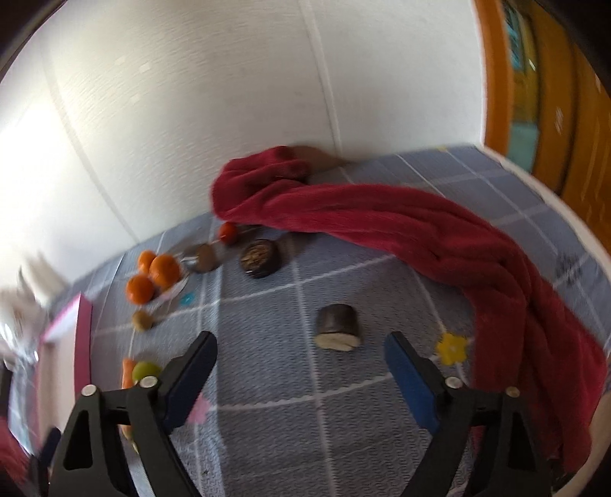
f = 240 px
From where the camera is, is the spot at (x=214, y=434) the more distant one compared to the spot at (x=224, y=390)? True or false?
false
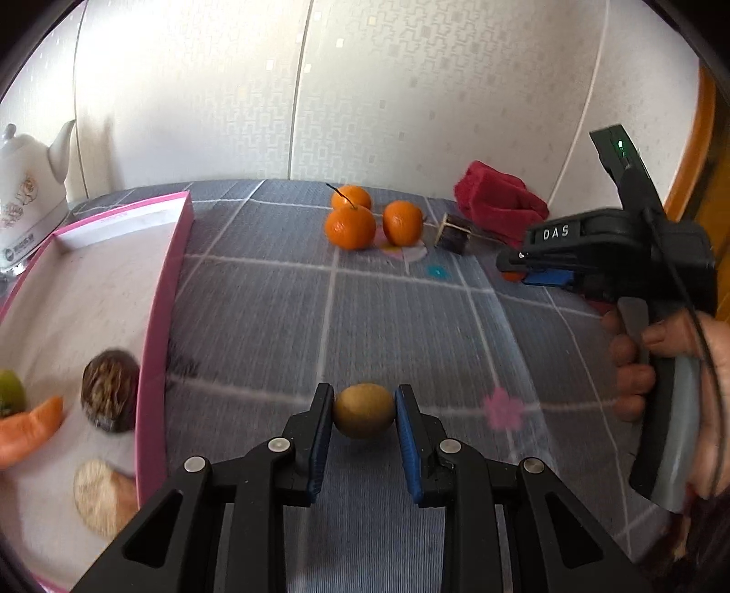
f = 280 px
From where the camera is, is the spot at (x=501, y=158) the more distant one compared to the spot at (x=151, y=222)? True or false?
true
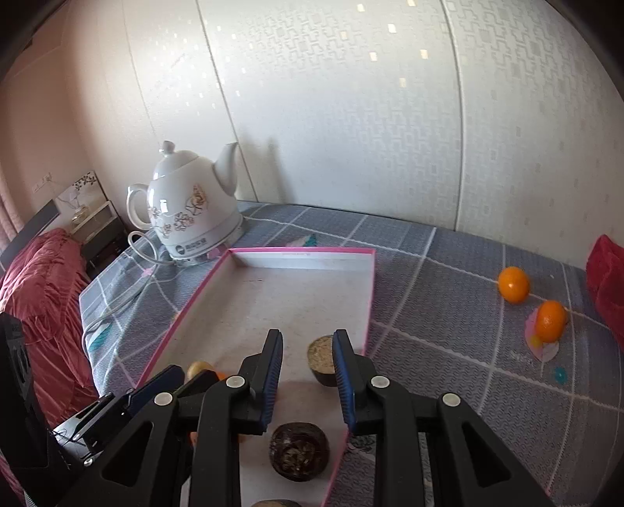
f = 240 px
From where the camera is, is the spot at (x=163, y=325) the more distant one compared to the spot at (x=431, y=366)? True or false?
true
